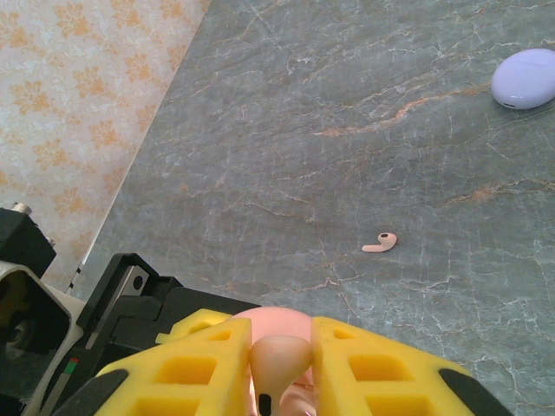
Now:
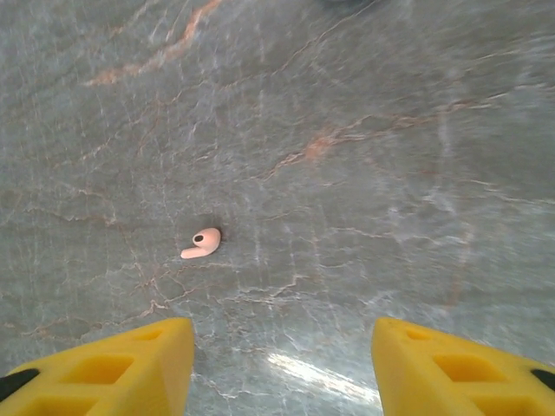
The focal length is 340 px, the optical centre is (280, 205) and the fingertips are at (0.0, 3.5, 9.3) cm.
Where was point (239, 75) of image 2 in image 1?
[431, 143]
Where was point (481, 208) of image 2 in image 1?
out of view
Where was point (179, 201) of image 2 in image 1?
[368, 214]
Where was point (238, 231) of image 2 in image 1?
[409, 239]
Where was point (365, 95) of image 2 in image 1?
[524, 167]
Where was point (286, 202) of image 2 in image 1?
[451, 225]
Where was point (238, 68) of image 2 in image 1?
[431, 139]
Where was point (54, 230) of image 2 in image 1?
[262, 220]
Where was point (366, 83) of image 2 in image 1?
[526, 159]
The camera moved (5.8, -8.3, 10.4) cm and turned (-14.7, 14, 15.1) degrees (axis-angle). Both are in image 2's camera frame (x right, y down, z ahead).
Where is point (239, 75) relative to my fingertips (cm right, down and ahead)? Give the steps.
Same point in image 1: (431, 143)
Lens distortion: small
Corrected for the turn = (431, 143) rotated by (14.7, -14, -15.1) degrees = (317, 26)
Parallax in x = 317 - 239 = 78 px
Pixels from centre = 317 - 280 = 37 px
Depth = (focal length × move right - pixels from centre × move ahead) / parallax = (340 × 5.8 - 37 × 10.4) / 78 = (1972 - 384.8) / 78 = 1587.2 / 78 = 20.3 cm
Right of the camera = (x - centre x) × depth / focal length = (239 - 280) × 20.3 / 340 = -2.4 cm
Down from the camera = (y - centre y) × depth / focal length = (75 - 205) × 20.3 / 340 = -7.8 cm
Offset = (right, down, depth) - fingertips = (-2.4, -7.8, 20.3) - (0.0, 3.5, 9.3) = (-2.4, -11.3, 11.0) cm
Would closing now pinch that exact spot? no
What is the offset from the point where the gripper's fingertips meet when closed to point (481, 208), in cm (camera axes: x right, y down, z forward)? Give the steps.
Same point in image 1: out of view, so can't triangulate
Depth by eye ≈ 15.4 cm
Right of the camera = (x - centre x) × depth / focal length = (481 - 280) × 15.4 / 340 = 9.1 cm
Down from the camera = (y - centre y) × depth / focal length = (208 - 205) × 15.4 / 340 = 0.1 cm
Offset = (right, down, depth) - fingertips = (9.1, 0.1, 15.4) - (0.0, 3.5, 9.3) = (9.1, -3.4, 6.1) cm
Would closing now pinch that exact spot? no
